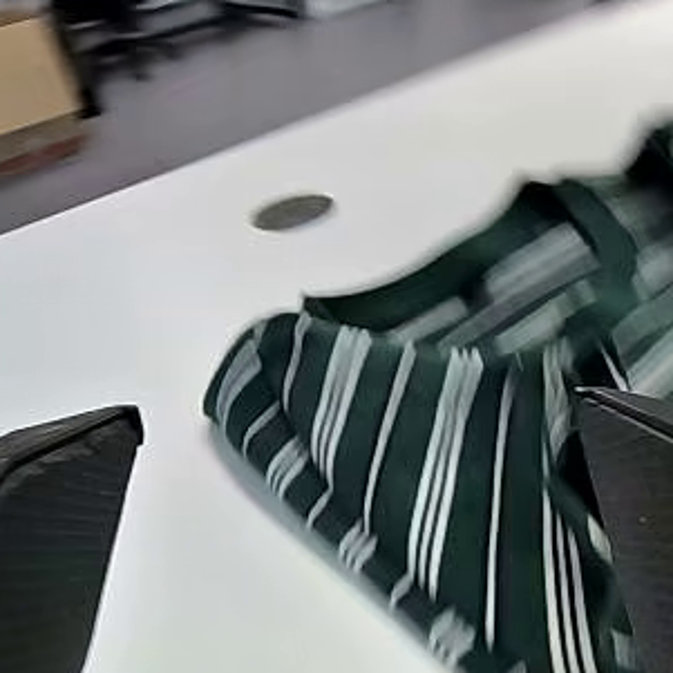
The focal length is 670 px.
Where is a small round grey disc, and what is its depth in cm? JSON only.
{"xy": [291, 213], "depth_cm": 43.4}
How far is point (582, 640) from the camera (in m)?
0.186
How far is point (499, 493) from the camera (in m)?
0.228
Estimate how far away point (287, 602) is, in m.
0.209
